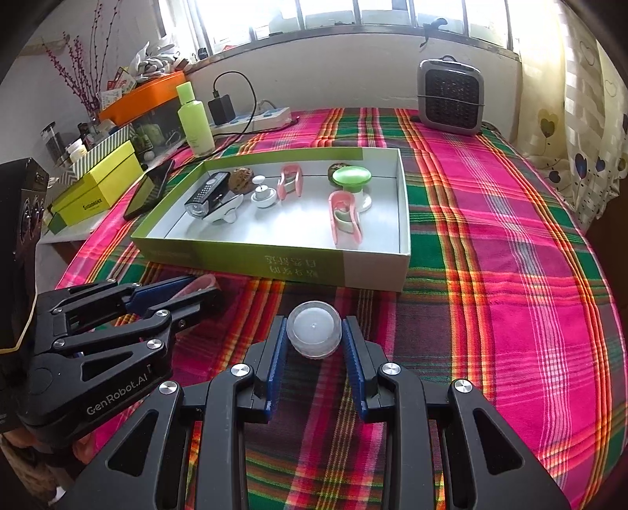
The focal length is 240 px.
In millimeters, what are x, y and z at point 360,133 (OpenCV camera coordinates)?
(77, -208, 341)

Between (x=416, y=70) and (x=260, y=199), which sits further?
(x=416, y=70)

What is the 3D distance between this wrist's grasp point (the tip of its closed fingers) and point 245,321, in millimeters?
53

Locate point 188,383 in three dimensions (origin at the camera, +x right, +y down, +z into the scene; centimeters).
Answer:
(-7.9, 7.8, 12.7)

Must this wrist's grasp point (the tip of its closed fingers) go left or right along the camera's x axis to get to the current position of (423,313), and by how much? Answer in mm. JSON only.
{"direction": "right", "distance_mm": 68}

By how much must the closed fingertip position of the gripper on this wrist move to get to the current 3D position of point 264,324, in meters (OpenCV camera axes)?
(-0.032, 0.003, 0.022)

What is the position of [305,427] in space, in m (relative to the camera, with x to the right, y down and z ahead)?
(-0.004, 0.085, 0.105)

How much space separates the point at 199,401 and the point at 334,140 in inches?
13.67

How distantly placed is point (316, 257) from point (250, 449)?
0.385 feet

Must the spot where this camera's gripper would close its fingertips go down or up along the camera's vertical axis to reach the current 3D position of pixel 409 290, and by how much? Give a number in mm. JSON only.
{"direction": "up", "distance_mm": 19}

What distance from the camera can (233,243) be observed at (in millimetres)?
150

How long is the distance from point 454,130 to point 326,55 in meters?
0.374

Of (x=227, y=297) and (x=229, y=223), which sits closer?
(x=227, y=297)

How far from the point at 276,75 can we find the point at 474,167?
1.778ft

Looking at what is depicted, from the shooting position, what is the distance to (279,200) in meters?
0.237

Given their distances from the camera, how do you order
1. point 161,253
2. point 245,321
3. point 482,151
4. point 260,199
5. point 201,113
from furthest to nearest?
point 201,113
point 482,151
point 260,199
point 161,253
point 245,321

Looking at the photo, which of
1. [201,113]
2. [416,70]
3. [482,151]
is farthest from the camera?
[416,70]

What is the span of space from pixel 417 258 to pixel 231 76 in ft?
2.264

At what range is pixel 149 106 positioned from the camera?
40.6 centimetres

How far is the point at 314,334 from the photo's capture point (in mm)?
112

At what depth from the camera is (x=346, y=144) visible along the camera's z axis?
30.3 centimetres

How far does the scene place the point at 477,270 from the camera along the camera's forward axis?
0.147 metres

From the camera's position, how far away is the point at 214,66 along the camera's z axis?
476 millimetres

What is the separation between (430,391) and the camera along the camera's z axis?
0.068 meters

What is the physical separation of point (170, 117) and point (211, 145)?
0.967ft

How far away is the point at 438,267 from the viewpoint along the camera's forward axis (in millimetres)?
156

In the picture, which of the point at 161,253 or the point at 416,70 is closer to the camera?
the point at 161,253
